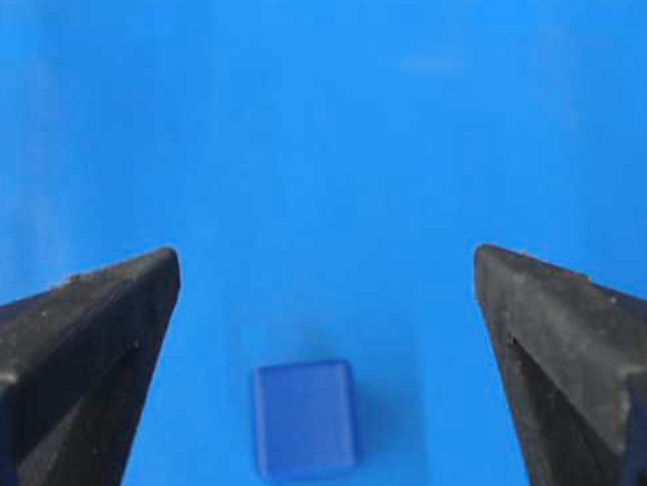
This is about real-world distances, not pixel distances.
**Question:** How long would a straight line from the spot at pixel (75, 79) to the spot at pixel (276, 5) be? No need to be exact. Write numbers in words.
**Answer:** ten centimetres

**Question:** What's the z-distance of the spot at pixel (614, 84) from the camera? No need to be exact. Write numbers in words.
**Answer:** forty-one centimetres

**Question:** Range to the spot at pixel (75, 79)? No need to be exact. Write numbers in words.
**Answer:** forty centimetres

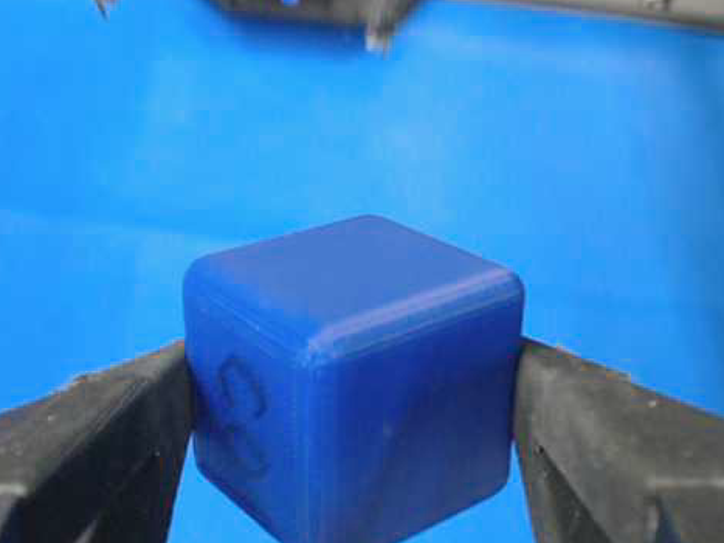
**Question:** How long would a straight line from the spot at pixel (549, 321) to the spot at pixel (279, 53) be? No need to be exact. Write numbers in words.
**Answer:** twenty-four centimetres

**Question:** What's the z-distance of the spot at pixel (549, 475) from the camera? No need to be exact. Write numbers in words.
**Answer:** thirteen centimetres

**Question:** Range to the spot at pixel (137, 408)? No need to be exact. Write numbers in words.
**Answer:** twelve centimetres

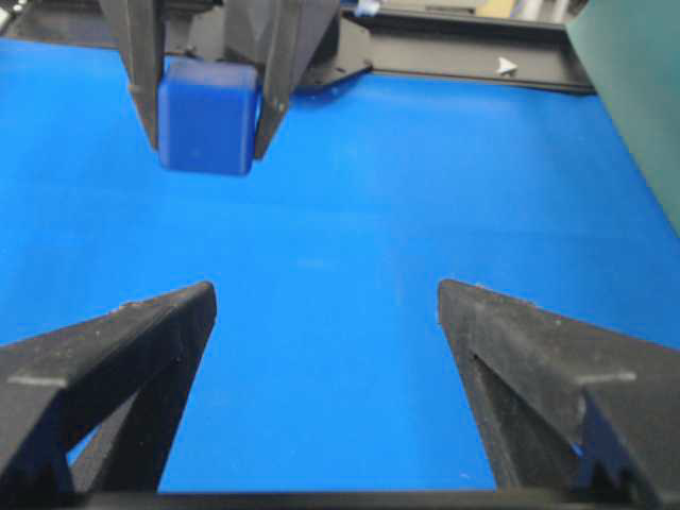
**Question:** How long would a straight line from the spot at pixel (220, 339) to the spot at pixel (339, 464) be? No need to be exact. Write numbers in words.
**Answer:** twelve centimetres

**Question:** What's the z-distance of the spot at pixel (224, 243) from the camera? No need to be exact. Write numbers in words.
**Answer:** fifty-four centimetres

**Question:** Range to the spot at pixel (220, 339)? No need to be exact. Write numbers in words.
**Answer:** forty-seven centimetres

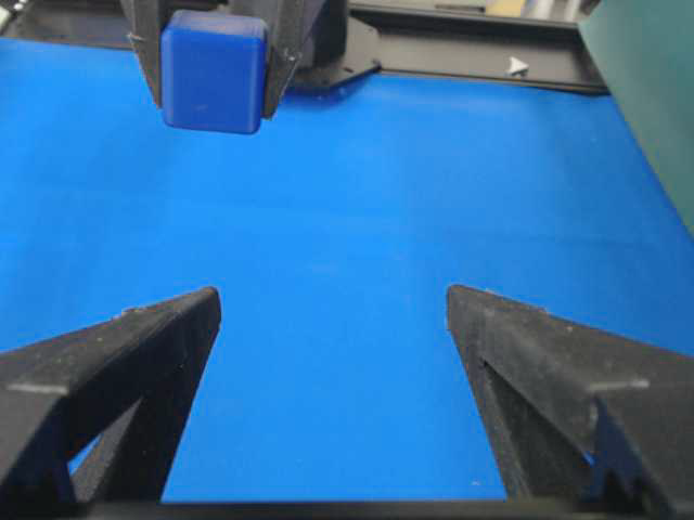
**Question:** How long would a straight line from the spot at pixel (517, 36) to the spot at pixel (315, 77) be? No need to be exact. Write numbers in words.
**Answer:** thirty centimetres

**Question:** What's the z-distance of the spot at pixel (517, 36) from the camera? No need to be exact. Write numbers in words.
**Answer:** eighty-five centimetres

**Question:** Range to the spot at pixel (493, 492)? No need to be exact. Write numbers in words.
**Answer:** forty-two centimetres

